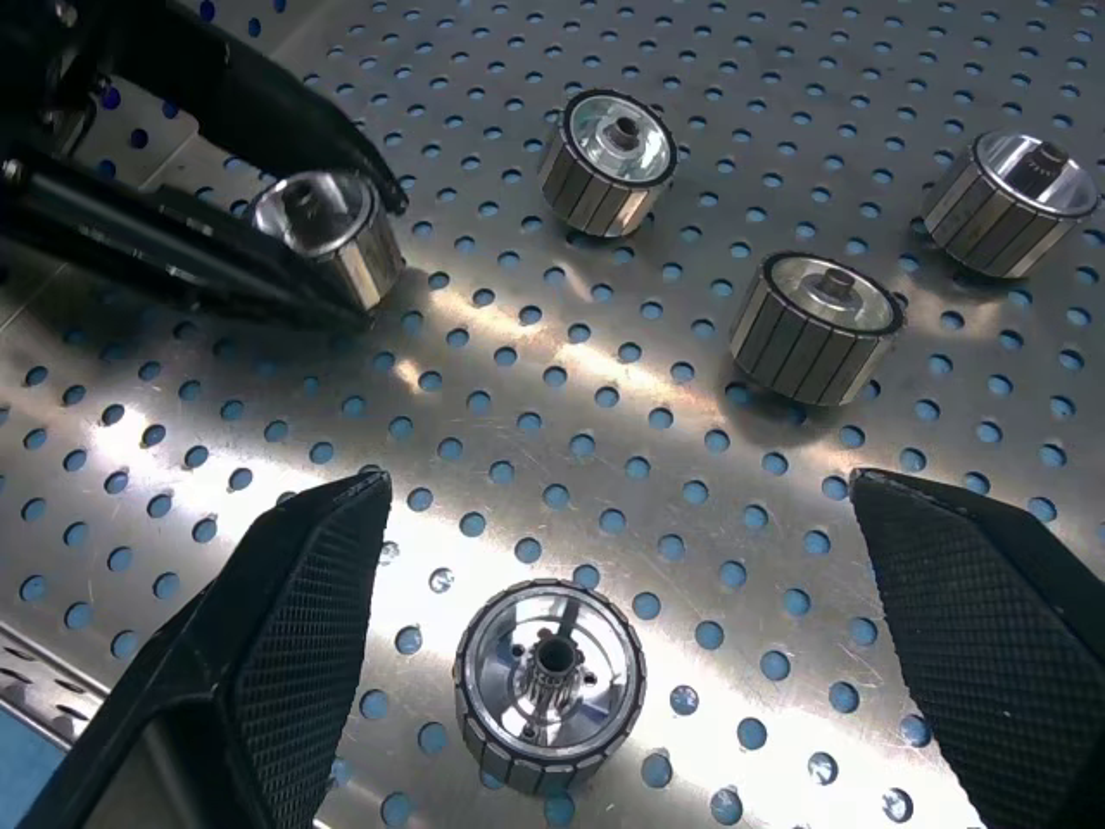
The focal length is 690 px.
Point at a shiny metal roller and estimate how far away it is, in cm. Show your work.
Pixel: (812, 335)
Edges: (746, 300), (880, 359)
Size in the image = √((880 - 746)² + (359 - 300)²) = 146 px
Physical size ≈ 3.6 cm
Distance = focal length × physical size / size in the image = 690 × 3.6 / 146 = 17.0 cm
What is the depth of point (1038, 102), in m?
0.25
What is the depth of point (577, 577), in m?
0.17
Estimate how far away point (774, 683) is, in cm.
15.9
